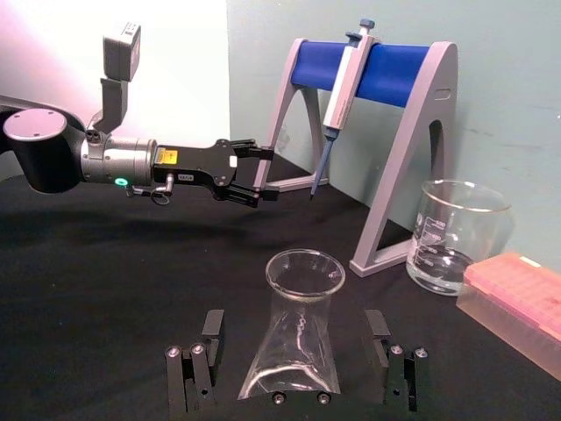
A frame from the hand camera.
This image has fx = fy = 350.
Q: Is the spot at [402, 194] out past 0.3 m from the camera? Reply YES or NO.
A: YES
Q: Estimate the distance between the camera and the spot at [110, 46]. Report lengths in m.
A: approximately 0.290 m
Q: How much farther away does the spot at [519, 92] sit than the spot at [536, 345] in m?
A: approximately 0.062 m
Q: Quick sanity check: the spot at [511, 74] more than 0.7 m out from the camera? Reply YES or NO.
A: NO
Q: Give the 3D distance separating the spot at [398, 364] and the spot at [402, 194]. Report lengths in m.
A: approximately 0.463 m
